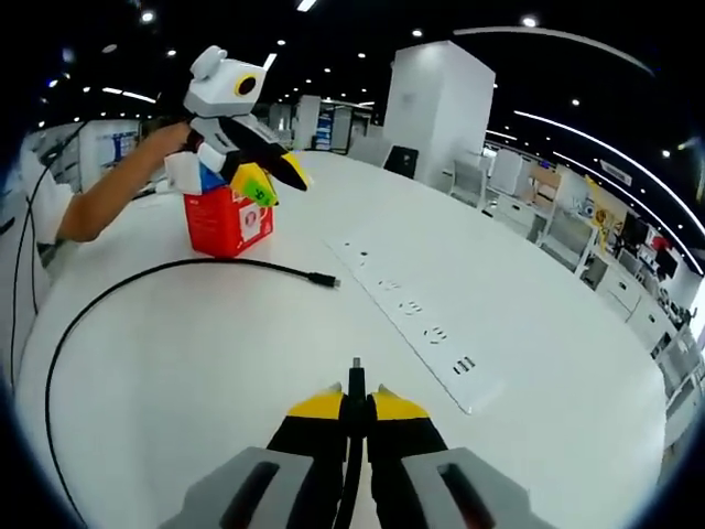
In three-dimensional space, how far apart are pixel (418, 146) and pixel (311, 384)? Roughly is fine. Spell it out.
two hundred sixty-one centimetres
Estimate the distance between the camera and pixel (158, 285). Roughly is fine. Spell it out.
twenty centimetres
What is the depth value of pixel (312, 421)? Roughly is fine. Spell it out.
seven centimetres
Is pixel (418, 146) nearer the camera than pixel (398, 421), or is it the reverse?
pixel (398, 421)
Which one is more in the foreground, pixel (512, 302) or pixel (180, 396)?
pixel (180, 396)
Depth of pixel (311, 384) from the viewer? Roughly is fine. Spell it out.
fifteen centimetres
